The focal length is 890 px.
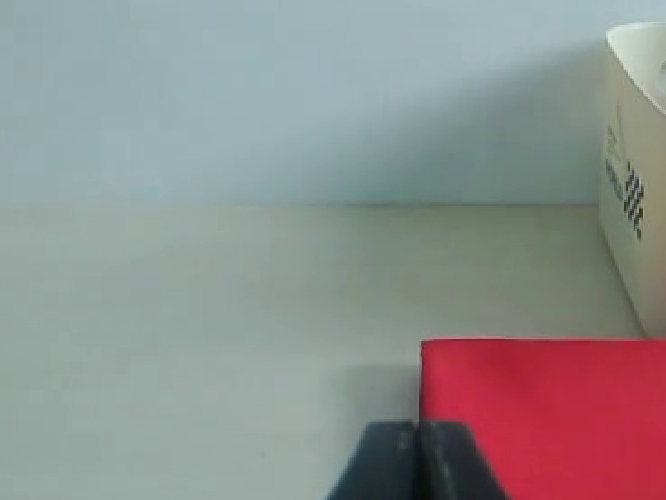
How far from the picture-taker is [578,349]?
0.455m

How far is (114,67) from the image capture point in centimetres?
64.8

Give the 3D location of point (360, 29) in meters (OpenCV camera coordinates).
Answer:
(0.019, -0.153, 0.616)

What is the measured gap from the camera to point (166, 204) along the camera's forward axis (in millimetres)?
697

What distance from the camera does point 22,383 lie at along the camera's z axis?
494mm

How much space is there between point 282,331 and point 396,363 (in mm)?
76

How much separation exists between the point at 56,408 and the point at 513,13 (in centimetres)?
38.1

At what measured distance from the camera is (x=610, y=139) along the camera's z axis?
552mm

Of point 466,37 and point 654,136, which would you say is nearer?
point 654,136

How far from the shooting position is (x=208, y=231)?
65.3 cm

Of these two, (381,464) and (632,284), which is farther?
(632,284)

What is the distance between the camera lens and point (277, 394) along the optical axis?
1.540ft

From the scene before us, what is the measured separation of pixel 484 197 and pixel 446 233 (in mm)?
60

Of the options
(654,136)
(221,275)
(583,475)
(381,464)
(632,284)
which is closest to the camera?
(381,464)

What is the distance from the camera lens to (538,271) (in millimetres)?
574

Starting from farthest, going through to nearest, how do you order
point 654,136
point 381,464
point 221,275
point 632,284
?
point 221,275 > point 632,284 > point 654,136 > point 381,464

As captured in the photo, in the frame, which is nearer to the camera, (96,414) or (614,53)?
(96,414)

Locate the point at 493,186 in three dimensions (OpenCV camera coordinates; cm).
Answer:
(12.2, -4.8, 66.6)

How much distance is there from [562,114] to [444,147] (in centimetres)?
8.9

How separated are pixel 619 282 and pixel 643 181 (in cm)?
10.4

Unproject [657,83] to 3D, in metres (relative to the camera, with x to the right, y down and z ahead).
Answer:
(0.229, -0.117, 0.611)

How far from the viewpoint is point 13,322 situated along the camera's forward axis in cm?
55.3

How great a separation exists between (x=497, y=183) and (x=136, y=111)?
0.271 m
